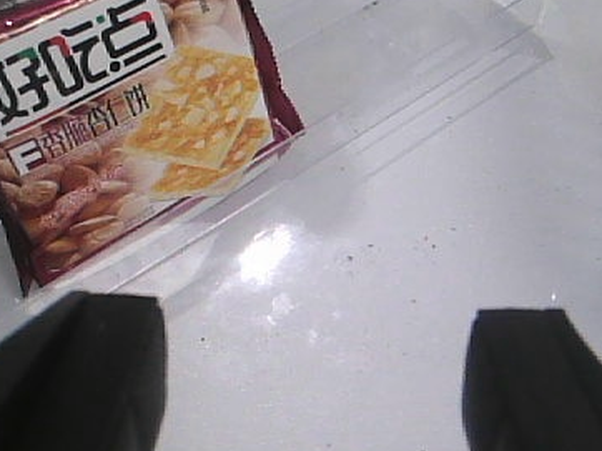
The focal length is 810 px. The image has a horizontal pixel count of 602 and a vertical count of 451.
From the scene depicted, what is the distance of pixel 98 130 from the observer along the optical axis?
32.9cm

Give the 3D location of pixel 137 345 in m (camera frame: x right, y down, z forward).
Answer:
(-0.020, 0.015, 0.104)

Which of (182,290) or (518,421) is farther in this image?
(182,290)

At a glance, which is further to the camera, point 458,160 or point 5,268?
point 458,160

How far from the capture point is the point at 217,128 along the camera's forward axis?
1.202 feet

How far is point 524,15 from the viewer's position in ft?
1.57

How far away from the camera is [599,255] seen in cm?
38.7

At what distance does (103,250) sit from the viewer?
36.0 centimetres

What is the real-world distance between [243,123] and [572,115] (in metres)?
0.18

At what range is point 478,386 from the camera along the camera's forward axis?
10.5cm

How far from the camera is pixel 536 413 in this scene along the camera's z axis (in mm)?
90

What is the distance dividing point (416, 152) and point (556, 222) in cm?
7.8

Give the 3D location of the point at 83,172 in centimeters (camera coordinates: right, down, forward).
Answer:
(-8.8, -2.2, 33.4)

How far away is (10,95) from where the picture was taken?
0.994 ft

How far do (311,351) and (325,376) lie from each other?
1.3 centimetres

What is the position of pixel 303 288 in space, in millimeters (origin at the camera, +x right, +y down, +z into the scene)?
(1, 29, 378)

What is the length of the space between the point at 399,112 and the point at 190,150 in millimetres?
130

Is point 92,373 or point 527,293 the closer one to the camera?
point 92,373

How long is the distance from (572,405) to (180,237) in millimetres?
311

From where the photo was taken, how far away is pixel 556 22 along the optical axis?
475 mm

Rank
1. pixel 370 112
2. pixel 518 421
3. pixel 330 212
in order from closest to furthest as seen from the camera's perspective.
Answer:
1. pixel 518 421
2. pixel 330 212
3. pixel 370 112

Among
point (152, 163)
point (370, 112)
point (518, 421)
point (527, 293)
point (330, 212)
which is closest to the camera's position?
point (518, 421)

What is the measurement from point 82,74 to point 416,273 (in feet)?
0.57
